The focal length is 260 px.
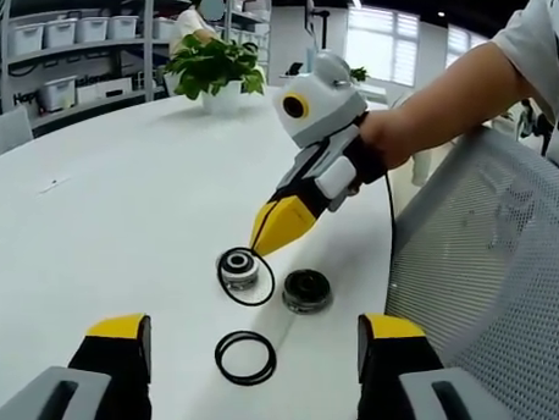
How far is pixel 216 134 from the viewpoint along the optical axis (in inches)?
25.56

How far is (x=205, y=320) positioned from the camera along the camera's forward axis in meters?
0.200

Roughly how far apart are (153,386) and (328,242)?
0.794ft

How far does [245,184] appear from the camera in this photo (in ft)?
1.366

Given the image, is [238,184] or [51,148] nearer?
[238,184]

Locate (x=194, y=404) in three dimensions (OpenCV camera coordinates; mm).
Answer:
(-56, 137, 136)

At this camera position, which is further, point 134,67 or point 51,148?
point 134,67

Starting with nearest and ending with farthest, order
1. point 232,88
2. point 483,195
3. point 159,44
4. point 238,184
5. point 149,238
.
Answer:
point 483,195 → point 149,238 → point 238,184 → point 232,88 → point 159,44

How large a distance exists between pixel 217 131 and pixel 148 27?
7.147 ft

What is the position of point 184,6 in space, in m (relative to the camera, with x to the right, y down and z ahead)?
(-1.104, -2.428, 2.236)

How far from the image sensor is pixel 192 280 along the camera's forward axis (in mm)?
238

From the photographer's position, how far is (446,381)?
0.051m

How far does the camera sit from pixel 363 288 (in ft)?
0.807

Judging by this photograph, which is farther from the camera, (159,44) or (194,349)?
(159,44)

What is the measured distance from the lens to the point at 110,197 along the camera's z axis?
0.351 m

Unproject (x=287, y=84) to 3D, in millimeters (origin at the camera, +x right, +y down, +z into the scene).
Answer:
(8, -118, 225)

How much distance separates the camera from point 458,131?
249mm

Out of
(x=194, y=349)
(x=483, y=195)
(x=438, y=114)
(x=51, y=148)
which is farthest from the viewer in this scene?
(x=51, y=148)

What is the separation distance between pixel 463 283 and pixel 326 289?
131mm

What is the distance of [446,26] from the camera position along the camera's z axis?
346.3 cm

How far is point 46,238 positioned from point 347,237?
0.409 metres

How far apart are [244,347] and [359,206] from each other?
274 mm

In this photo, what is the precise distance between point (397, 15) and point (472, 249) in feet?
19.266
